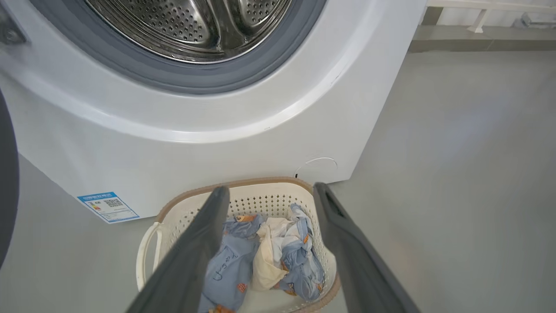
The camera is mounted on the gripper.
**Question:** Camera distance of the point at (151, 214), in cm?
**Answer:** 46.5 centimeters

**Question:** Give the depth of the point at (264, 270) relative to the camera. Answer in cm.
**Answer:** 35.7 centimeters

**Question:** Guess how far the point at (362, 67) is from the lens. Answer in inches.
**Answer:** 12.3 inches

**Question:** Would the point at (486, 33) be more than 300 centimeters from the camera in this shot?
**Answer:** No

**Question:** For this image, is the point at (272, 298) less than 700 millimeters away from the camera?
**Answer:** Yes

